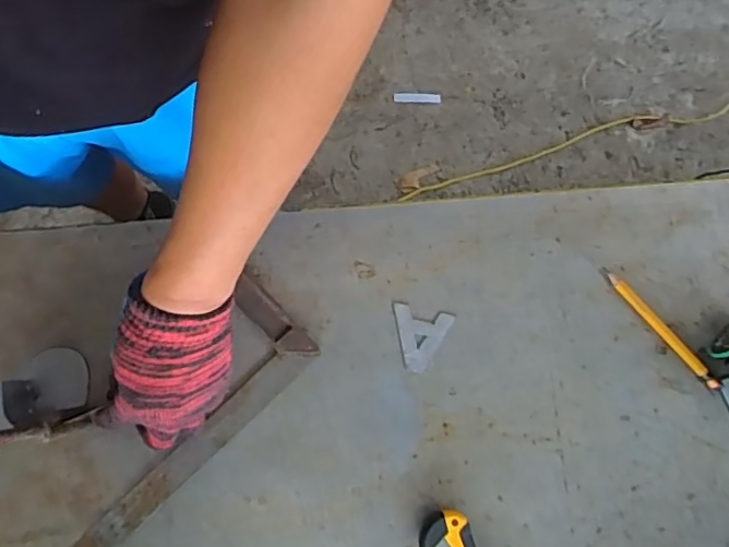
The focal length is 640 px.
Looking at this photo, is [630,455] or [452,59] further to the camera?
[452,59]

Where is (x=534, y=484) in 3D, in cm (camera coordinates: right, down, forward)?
(13.7, 17.0, 54.6)

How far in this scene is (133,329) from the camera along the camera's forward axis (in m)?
0.433

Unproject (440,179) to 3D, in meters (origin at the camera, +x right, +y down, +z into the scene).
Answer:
(0.159, -0.203, 1.361)

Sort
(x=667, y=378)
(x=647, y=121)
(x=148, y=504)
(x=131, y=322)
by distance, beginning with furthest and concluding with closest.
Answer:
(x=647, y=121)
(x=667, y=378)
(x=148, y=504)
(x=131, y=322)

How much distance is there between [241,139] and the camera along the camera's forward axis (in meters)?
0.336

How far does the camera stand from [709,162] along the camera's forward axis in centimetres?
141.4

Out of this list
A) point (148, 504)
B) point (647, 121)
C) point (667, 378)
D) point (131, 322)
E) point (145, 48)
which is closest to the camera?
point (145, 48)

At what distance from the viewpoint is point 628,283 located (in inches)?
22.72

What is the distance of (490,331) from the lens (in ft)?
1.837

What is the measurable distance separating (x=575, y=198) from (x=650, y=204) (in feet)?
0.222

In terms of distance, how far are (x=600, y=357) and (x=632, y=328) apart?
3.9cm

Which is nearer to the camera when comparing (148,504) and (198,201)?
(198,201)

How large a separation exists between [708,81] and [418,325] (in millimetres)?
1233

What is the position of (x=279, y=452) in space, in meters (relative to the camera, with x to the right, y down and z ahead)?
(-0.071, 0.146, 0.534)

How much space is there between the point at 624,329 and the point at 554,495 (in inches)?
5.95

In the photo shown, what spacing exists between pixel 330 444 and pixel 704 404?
1.040 ft

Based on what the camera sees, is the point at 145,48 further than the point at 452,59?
No

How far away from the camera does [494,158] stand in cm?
138.7

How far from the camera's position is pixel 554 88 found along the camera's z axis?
4.672ft

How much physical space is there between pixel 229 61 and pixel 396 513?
1.261 feet

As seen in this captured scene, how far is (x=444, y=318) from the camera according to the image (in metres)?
0.559

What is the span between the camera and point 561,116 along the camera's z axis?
1419 mm
